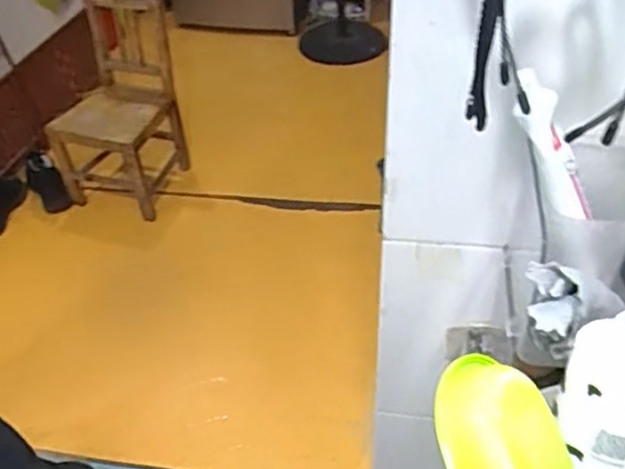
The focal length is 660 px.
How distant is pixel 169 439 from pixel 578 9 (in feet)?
4.57

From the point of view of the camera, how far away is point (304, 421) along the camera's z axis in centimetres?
151.7

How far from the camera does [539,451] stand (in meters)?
0.41

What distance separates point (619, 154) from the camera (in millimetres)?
541

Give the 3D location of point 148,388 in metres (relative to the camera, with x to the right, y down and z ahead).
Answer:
(-0.469, 0.438, 1.882)

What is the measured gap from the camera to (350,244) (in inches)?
75.21

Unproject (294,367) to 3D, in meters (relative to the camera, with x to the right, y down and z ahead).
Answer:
(-0.047, 0.345, 1.712)

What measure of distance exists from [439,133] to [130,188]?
1754 millimetres

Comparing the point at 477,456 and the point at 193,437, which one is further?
the point at 193,437

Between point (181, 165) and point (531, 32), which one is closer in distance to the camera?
point (531, 32)

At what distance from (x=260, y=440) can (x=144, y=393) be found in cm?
52.6

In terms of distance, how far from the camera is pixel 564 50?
0.51 metres

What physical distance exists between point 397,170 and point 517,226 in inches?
4.80

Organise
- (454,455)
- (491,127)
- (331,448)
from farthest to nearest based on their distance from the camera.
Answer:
(331,448) > (491,127) > (454,455)

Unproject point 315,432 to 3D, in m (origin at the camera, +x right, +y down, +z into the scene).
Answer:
(0.007, 0.444, 1.479)

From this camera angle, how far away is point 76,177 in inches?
82.90

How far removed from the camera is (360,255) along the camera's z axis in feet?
6.23

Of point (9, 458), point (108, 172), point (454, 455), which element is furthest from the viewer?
point (108, 172)

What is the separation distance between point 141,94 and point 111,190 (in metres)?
0.33

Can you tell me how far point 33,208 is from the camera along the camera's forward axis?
2.12 m

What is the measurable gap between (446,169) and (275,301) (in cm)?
134.6

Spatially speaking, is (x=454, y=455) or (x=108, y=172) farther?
(x=108, y=172)

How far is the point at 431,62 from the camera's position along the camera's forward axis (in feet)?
1.73
